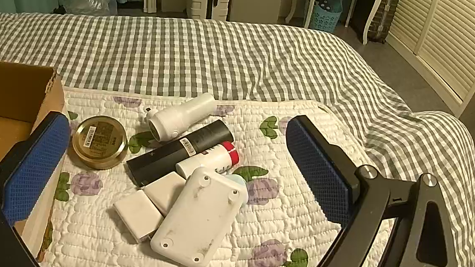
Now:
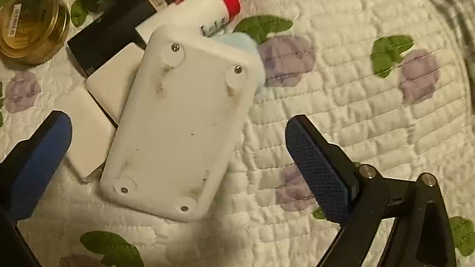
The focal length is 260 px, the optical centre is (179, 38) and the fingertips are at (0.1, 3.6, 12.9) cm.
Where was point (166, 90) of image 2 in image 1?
[199, 197]
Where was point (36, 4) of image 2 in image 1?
[108, 132]
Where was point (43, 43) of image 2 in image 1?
[111, 159]
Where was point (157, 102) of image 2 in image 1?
[194, 202]
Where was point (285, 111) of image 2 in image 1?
[257, 217]
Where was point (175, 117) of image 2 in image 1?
[201, 211]
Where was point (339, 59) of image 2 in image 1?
[293, 192]
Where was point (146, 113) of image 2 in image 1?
[187, 207]
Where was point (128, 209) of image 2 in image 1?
[161, 259]
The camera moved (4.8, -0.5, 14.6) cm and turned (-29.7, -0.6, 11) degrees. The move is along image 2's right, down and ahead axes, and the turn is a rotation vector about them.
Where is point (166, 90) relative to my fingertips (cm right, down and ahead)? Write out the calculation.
In image 1: (199, 197)
Lens distortion: too large to triangulate
Estimated depth ≈ 13.7 cm
Right of the camera = (x - centre x) × depth / focal length = (166 - 179) × 13.7 / 260 = -0.7 cm
Down from the camera = (y - centre y) × depth / focal length = (90 - 38) × 13.7 / 260 = 2.7 cm
From the fingertips = (right, down, depth) - fingertips = (-0.7, 2.7, 13.7) - (0.1, 3.6, 12.9) = (-0.8, -0.9, 0.8) cm
Would closing now pinch that exact spot? maybe
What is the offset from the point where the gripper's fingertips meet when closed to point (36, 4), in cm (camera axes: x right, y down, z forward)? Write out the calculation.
In image 1: (108, 132)
Lens distortion: too large to triangulate
Estimated depth ≈ 21.4 cm
Right of the camera ≈ -13.3 cm
Down from the camera ≈ -3.2 cm
From the fingertips = (right, down, depth) - fingertips = (-13.3, -3.2, 21.4) - (0.1, 3.6, 12.9) = (-13.4, -6.8, 8.5) cm
Would closing now pinch that exact spot? no
